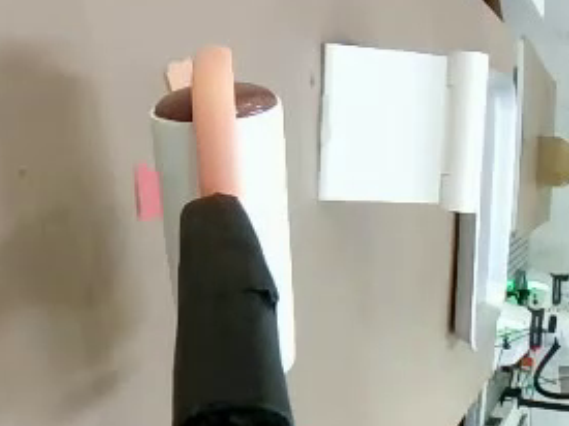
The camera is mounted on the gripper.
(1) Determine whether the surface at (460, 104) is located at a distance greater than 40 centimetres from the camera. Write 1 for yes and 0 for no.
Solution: 1
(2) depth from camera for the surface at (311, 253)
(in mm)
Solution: 484 millimetres from the camera.
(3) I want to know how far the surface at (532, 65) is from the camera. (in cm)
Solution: I'd say 250.0 centimetres.
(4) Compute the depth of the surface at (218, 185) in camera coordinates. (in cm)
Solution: It's about 18.6 centimetres away.
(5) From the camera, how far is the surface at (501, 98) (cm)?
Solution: 111.5 centimetres from the camera.
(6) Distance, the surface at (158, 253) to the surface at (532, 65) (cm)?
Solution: Straight line: 242.5 centimetres.
